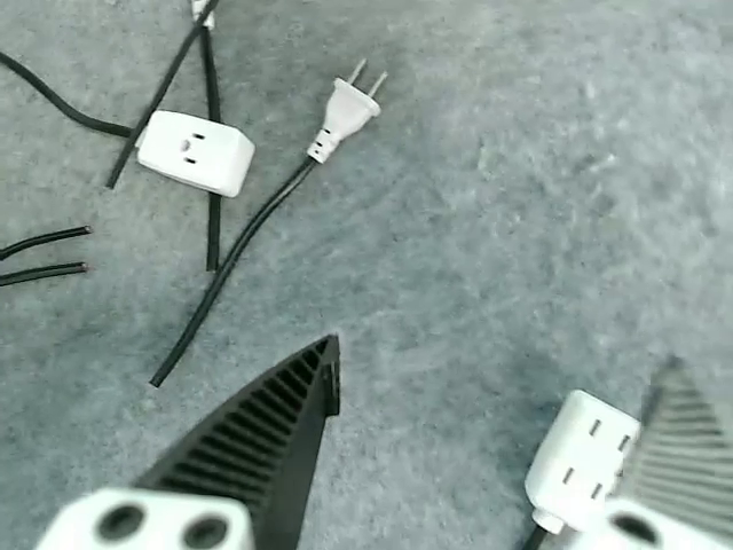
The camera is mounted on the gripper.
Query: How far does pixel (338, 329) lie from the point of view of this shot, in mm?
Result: 239 millimetres.
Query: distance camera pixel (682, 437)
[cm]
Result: 9 centimetres.
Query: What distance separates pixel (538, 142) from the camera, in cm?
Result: 24 centimetres.
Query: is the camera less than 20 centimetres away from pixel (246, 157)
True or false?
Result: False.
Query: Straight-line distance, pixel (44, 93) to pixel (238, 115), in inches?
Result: 4 inches.
